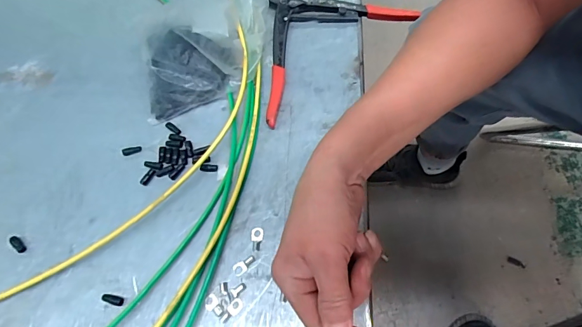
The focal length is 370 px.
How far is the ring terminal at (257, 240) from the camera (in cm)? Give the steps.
Endpoints: (257, 227), (257, 251)
Real span ~ 2.7 cm
Span in the image = 251 - 227 = 24 px
Distance = focal length * real span / span in the image = 370 * 2.7 / 24 = 41.6 cm
